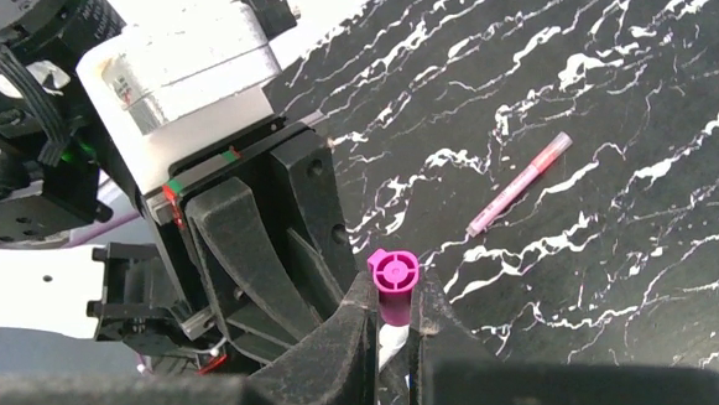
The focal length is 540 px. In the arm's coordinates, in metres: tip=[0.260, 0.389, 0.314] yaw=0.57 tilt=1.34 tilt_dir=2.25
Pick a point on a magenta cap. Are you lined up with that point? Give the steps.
Magenta cap: pixel (392, 265)
Going straight down, the gripper lands at: (580, 399)
Gap right in the picture ~ 0.005 m, after correcting for the viewing angle (in raw pixels, the point is left of the landing spot)
Gap up in the picture ~ -0.001 m
Picture right, in the arm's axes = (cos(yaw), sin(yaw)) = (cos(0.57), sin(0.57)) = (0.842, 0.540)
Picture up, in the arm's axes = (-sin(yaw), cos(yaw)) = (-0.540, 0.842)
Move = gap right * picture right + gap up * picture up = 0.005 * (0.842, 0.540) + (-0.001) * (-0.540, 0.842) = (0.005, 0.002) m
Goal = tip + move = (0.260, 0.389) + (0.005, 0.002) = (0.265, 0.391) m
Length of the move = sqrt(0.005**2 + 0.002**2) = 0.005 m
Lined up (within 0.02 m)? 0.005 < 0.02, so yes
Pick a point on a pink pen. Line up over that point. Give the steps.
Pink pen: pixel (563, 141)
Going straight down, the gripper lands at: (580, 399)
Gap right in the picture ~ 0.016 m, after correcting for the viewing angle (in raw pixels, the point is left of the landing spot)
Gap up in the picture ~ 0.211 m
Picture right, in the arm's axes = (cos(yaw), sin(yaw)) = (cos(0.57), sin(0.57)) = (0.842, 0.540)
Picture up, in the arm's axes = (-sin(yaw), cos(yaw)) = (-0.540, 0.842)
Move = gap right * picture right + gap up * picture up = 0.016 * (0.842, 0.540) + 0.211 * (-0.540, 0.842) = (-0.100, 0.186) m
Goal = tip + move = (0.260, 0.389) + (-0.100, 0.186) = (0.160, 0.575) m
Length of the move = sqrt((-0.100)**2 + 0.186**2) = 0.211 m
Lined up before the move (within 0.02 m)? 0.211 >= 0.02, so no
